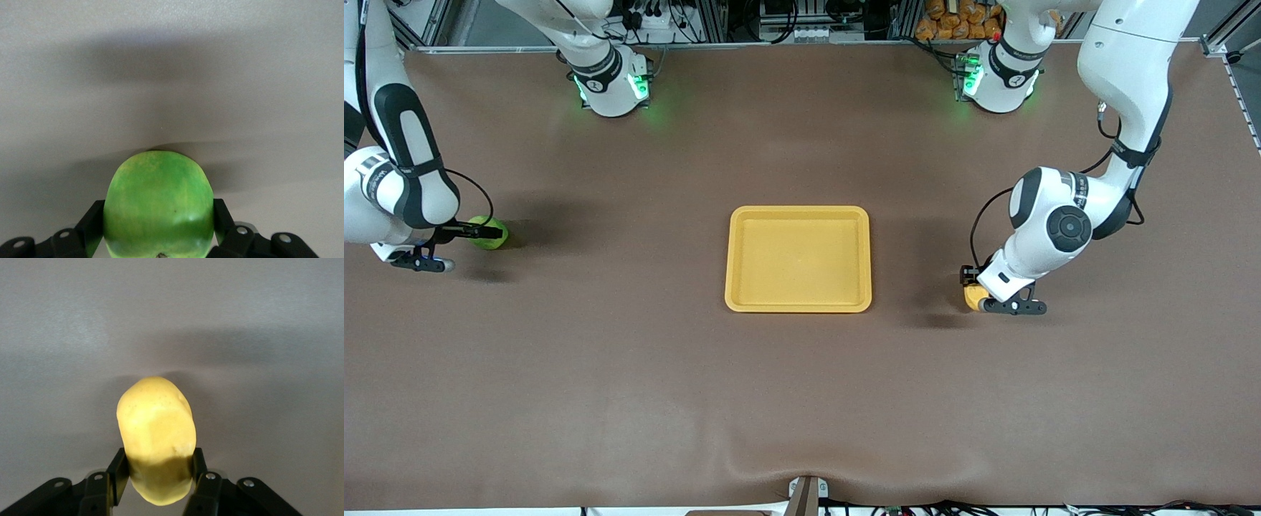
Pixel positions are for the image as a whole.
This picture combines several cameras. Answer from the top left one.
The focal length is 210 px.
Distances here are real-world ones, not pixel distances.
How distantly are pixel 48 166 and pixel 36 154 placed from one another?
0.015 m

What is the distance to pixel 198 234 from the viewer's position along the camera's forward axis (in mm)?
121

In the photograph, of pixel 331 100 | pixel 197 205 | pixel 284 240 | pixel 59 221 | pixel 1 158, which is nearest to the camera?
pixel 284 240

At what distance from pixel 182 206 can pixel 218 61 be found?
0.309 ft

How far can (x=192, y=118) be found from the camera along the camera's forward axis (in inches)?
6.11

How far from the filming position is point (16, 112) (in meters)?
0.157

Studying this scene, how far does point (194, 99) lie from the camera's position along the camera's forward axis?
0.148m

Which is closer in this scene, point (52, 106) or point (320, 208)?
point (52, 106)

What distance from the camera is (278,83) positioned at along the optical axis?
0.142 metres

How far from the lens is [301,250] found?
9.1 cm

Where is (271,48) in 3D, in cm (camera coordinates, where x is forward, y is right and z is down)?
(13.2, 6.3, -5.2)

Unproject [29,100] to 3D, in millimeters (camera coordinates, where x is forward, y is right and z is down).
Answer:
(152, -106, -22)

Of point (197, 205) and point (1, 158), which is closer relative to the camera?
point (197, 205)

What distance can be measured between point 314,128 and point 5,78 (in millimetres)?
228

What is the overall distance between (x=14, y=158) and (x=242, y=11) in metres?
0.208

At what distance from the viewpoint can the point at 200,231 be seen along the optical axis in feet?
0.401

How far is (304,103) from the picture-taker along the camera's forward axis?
148mm
